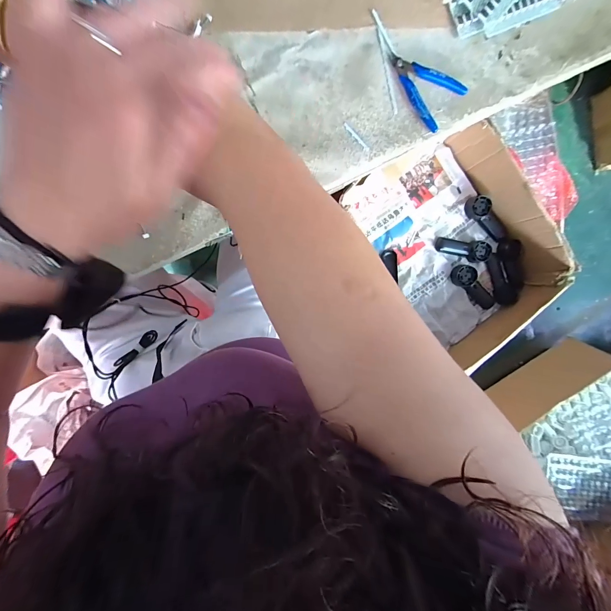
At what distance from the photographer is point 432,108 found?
0.431 metres

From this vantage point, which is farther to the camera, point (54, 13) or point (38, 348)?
point (38, 348)

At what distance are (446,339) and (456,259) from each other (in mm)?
227

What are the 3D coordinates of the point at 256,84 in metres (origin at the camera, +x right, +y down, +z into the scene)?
(-0.067, -0.303, 0.394)

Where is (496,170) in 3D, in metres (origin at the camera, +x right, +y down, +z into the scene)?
(0.480, -0.340, 0.724)

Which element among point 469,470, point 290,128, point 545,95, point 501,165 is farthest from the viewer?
point 545,95

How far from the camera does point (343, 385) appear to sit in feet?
0.471

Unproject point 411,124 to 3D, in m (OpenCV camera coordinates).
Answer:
(0.158, -0.271, 0.430)

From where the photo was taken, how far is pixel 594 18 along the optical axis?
463 mm

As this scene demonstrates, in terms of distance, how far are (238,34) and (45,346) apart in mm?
892

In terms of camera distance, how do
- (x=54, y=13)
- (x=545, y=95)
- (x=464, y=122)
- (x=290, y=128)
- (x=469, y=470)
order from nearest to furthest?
(x=469, y=470) < (x=54, y=13) < (x=290, y=128) < (x=464, y=122) < (x=545, y=95)

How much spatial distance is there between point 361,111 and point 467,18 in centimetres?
21.0

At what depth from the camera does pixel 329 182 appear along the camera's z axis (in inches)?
16.52

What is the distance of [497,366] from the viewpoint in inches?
55.65

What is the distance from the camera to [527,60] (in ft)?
1.473

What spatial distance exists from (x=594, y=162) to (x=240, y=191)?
6.263 ft

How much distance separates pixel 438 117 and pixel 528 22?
0.212m

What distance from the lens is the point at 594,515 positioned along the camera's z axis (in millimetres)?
994

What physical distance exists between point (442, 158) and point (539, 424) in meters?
0.966

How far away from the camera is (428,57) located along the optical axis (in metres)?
0.423

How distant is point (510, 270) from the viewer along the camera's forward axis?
81.5 cm

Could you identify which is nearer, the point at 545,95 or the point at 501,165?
the point at 501,165

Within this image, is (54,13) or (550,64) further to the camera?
(550,64)
